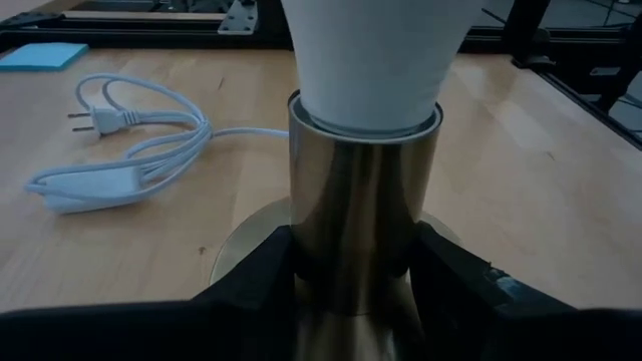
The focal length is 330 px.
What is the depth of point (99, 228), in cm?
21.2
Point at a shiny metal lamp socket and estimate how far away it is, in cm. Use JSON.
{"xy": [357, 176], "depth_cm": 7.3}
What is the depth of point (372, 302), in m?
0.10
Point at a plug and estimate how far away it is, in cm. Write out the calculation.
Position in the image: (110, 119)
Edges: (102, 134), (104, 108)
Apparent span = √((104 - 102)² + (134 - 108)²) = 26 px
Physical span ≈ 2.3 cm
Distance from the camera = focal length · physical span / apparent span = 330 · 2.3 / 26 = 29.2 cm
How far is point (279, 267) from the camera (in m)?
0.07
